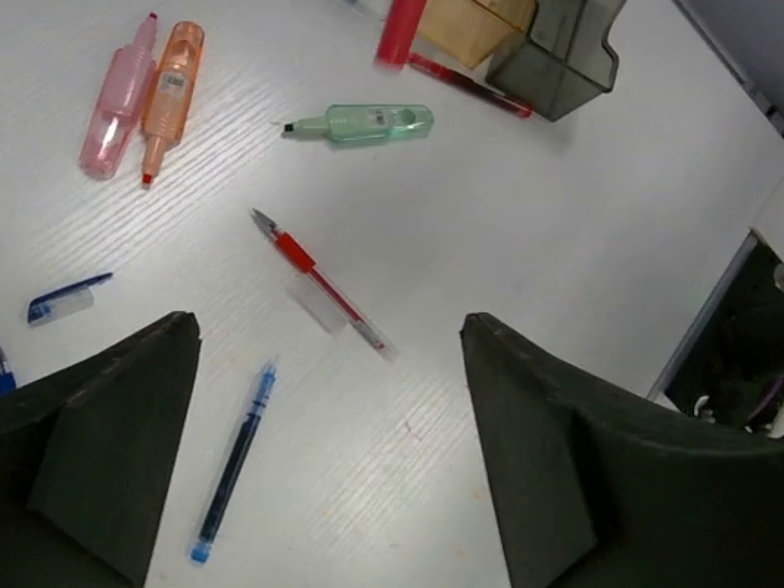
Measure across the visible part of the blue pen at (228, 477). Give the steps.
Physical span ~ 12.0 cm
Edges: (196, 562), (273, 361)
Span in pixels = sqrt((273 - 196)**2 + (562 - 361)**2) = 215 px
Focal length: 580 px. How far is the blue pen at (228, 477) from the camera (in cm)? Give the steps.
Distance from the camera = focal length * physical span / span in pixels = 580 * 12.0 / 215 = 32.4 cm
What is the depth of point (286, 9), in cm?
42.2
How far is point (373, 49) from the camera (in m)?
0.44
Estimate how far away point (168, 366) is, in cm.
12.8
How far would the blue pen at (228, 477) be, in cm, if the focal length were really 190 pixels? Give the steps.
Distance from the camera = focal length * physical span / span in pixels = 190 * 12.0 / 215 = 10.6 cm
